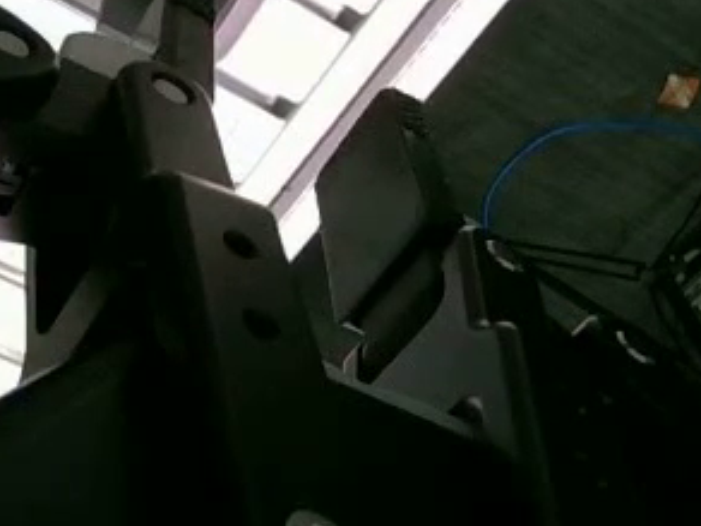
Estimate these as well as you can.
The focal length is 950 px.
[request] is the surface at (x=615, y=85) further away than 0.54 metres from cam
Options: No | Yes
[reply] Yes
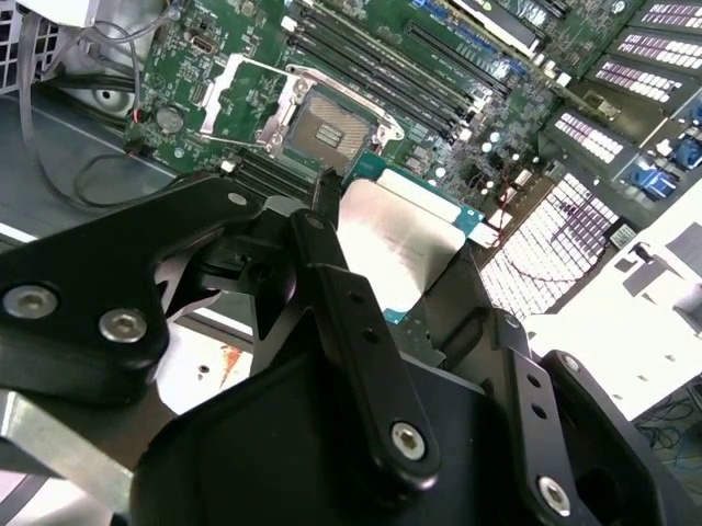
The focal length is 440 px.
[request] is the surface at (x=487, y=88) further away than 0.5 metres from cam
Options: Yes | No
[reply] No
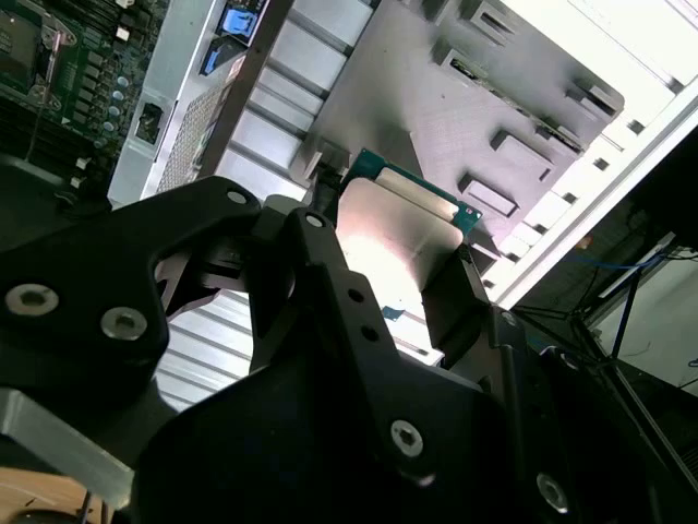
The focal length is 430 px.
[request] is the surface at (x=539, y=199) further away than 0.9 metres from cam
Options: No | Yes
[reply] No
